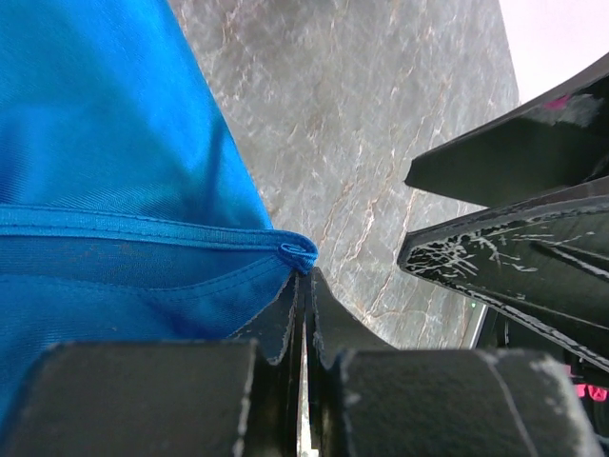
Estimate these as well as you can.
[request] Tell me how far into the scene the spot at (578,298) sits, measured from the camera. [cm] Roughly is fine.
[reply] Its depth is about 10 cm.
[request] As seen in the photo, which lies farther from the camera: the spot at (347,90) or the spot at (265,168)?
[reply] The farther one is the spot at (347,90).
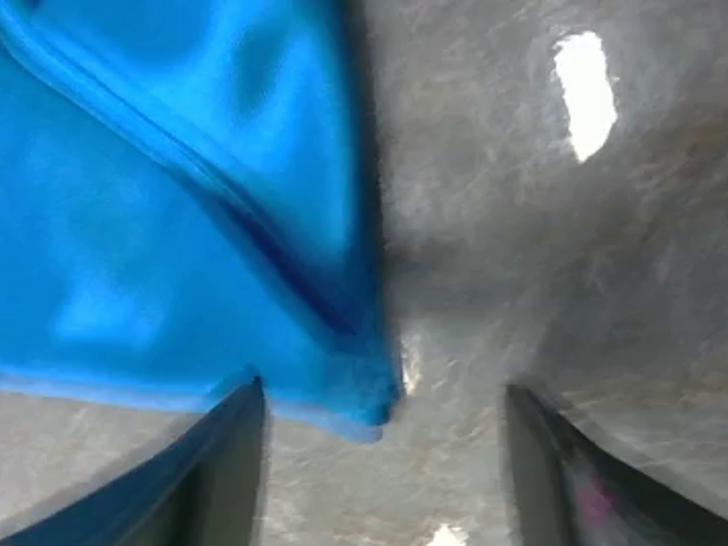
[request] Tell me how far into the scene the spot at (381,107) sits, measured from the camera. [cm] Roughly is fine.
[reply] Its depth is about 15 cm.
[request] As seen in the photo, which lies farther from the camera: the spot at (332,11) or the spot at (305,428)?
[reply] The farther one is the spot at (305,428).
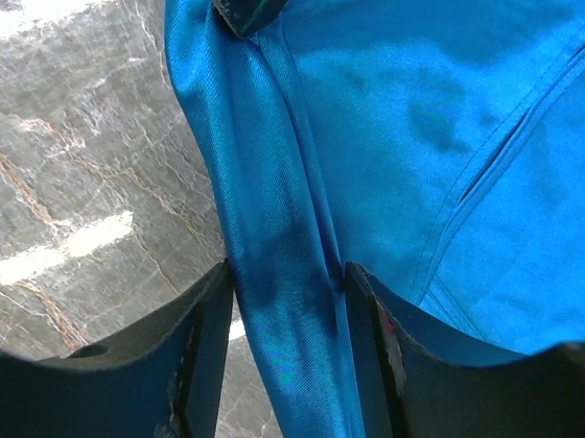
[request] Tell me how far into the scene the spot at (244,90) sits, measured from the camera. [cm] Roughly is fine.
[reply] Its depth is about 13 cm.
[request] As seen in the photo, which lies farther from the camera: the spot at (23,241) or the spot at (184,341)?
[reply] The farther one is the spot at (23,241).
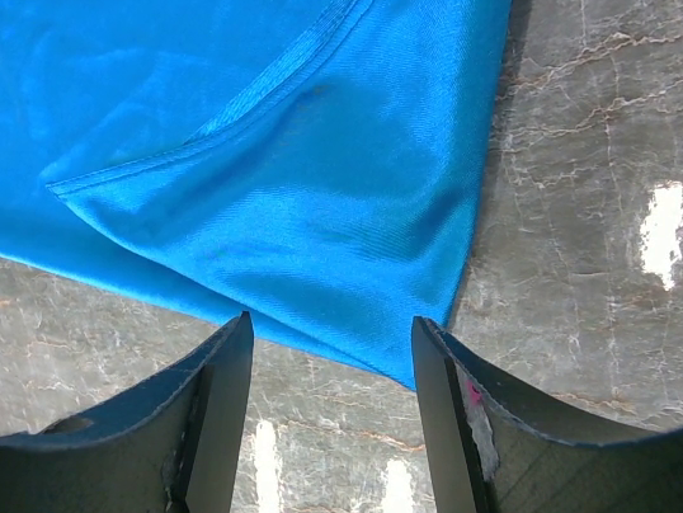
[request] Tell me how far into the scene the spot at (608,144) sits, measured from the camera. [cm] Roughly is fine.
[reply] Its depth is about 16 cm.
[request] As seen in the photo, which lies farther from the camera: the spot at (519,504) or the spot at (318,291)?
[reply] The farther one is the spot at (318,291).
